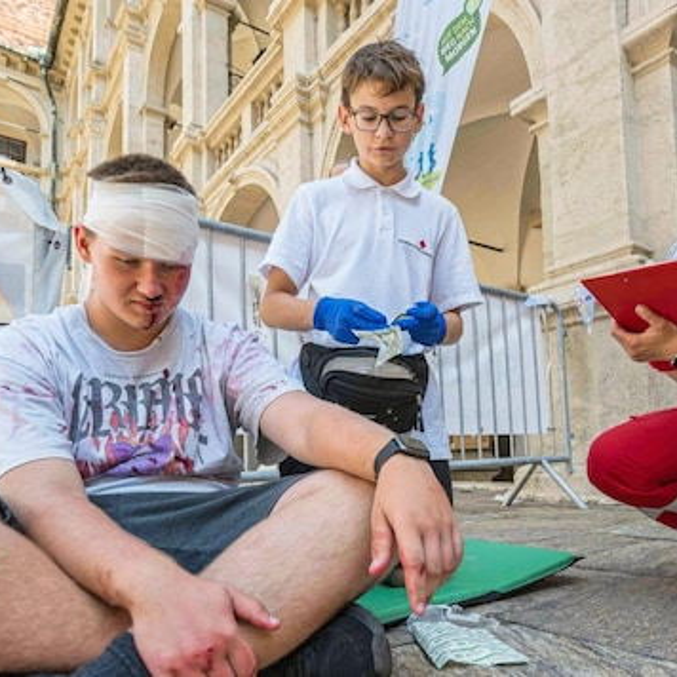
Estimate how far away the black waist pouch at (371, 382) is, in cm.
174.8
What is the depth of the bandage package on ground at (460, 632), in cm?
141.6
